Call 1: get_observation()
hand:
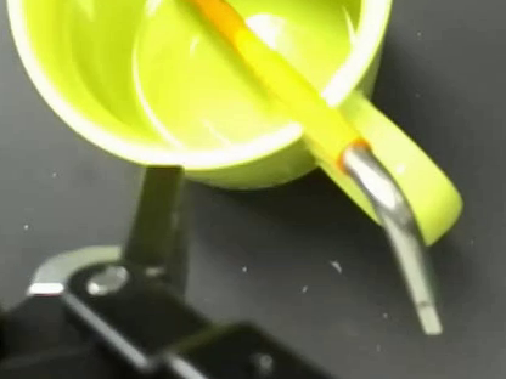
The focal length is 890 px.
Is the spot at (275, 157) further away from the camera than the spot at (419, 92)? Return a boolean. false
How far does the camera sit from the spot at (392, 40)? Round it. 28 cm
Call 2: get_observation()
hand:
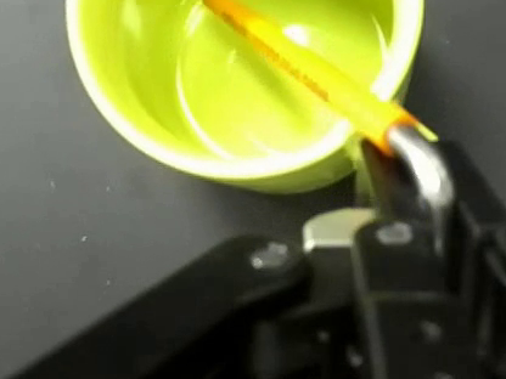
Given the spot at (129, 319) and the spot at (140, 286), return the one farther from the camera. the spot at (140, 286)
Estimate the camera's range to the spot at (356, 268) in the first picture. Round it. 28 cm
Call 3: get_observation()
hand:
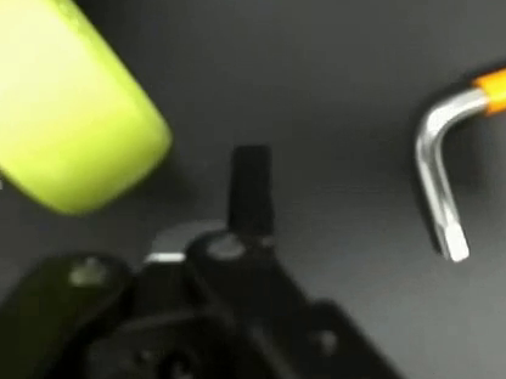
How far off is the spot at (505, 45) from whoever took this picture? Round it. 19 cm
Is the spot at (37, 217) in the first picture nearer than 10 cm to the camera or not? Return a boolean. false
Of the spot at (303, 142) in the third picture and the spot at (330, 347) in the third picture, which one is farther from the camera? the spot at (303, 142) in the third picture
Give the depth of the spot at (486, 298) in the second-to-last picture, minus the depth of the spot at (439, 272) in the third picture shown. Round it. -6 cm
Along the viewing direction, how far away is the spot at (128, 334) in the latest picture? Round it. 12 cm
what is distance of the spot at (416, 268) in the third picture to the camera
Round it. 19 cm
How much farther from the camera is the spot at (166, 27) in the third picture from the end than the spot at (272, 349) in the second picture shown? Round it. 16 cm
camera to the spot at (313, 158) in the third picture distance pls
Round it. 19 cm
